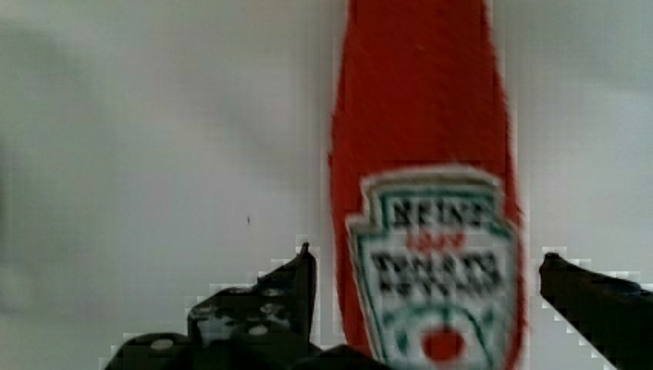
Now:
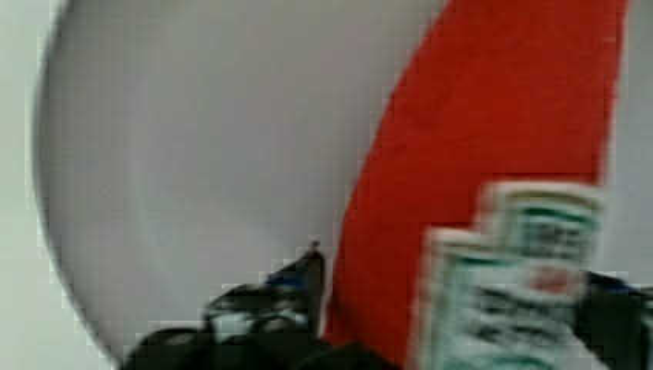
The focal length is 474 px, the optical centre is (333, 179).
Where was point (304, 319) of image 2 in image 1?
on the gripper
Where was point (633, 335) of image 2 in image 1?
on the gripper
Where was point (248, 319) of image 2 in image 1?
on the gripper
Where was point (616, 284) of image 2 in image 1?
on the gripper
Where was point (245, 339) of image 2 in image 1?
on the gripper
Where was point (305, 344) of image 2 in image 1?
on the gripper
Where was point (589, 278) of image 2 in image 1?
on the gripper
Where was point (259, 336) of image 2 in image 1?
on the gripper
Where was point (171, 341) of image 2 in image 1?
on the gripper
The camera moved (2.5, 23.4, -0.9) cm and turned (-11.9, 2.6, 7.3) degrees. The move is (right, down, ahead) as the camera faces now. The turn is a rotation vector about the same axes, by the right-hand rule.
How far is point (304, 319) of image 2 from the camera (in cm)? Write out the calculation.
Match in image 1: it moves with the camera, so can't triangulate
Depth by eye: about 11.0 cm
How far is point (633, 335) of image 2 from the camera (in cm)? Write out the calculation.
Match in image 1: it moves with the camera, so can't triangulate
Depth by eye: about 11.7 cm
